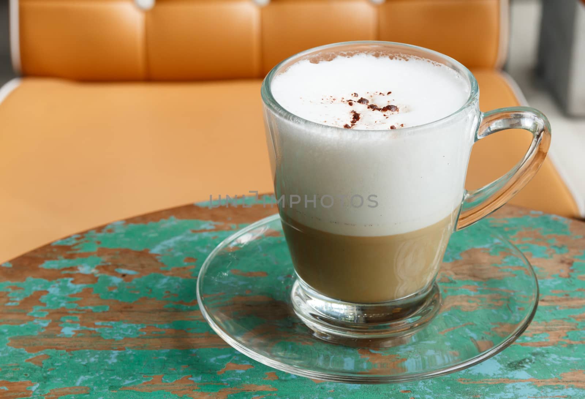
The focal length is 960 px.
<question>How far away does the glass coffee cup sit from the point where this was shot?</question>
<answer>0.365 m</answer>
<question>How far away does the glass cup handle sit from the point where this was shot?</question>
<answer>0.393 m</answer>
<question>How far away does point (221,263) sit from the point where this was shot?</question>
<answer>0.432 m</answer>
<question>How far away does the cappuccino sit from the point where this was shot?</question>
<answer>0.355 m</answer>
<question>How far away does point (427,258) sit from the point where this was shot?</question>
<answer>0.396 m</answer>
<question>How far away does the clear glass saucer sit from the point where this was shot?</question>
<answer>0.374 m</answer>
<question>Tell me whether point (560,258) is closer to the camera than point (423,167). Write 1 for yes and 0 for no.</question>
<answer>0</answer>
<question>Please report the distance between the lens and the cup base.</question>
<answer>0.398 m</answer>
